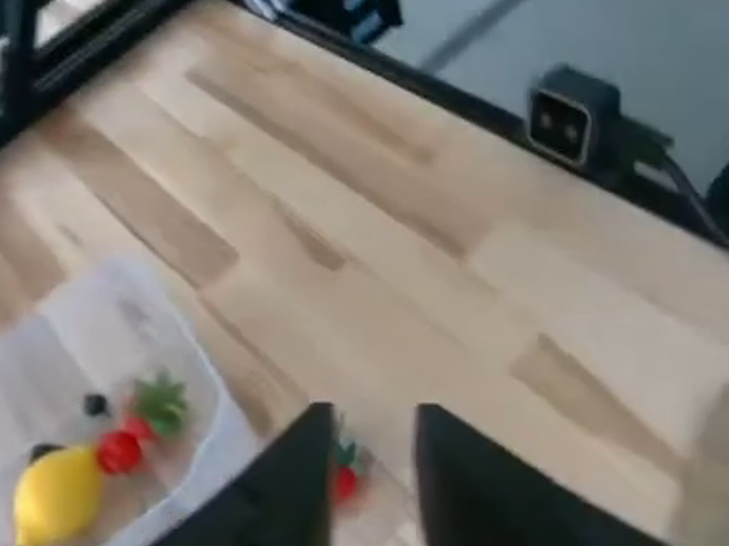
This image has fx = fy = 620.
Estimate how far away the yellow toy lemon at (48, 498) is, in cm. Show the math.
Real span ~ 4.5 cm
Endpoints: (14, 498), (102, 498)
Span in the image = 102 - 14 = 88 px
Depth = focal length * real span / span in the image = 620 * 4.5 / 88 = 31.7 cm
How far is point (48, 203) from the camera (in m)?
0.504
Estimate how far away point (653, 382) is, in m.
0.307
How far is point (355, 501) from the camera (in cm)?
31.7
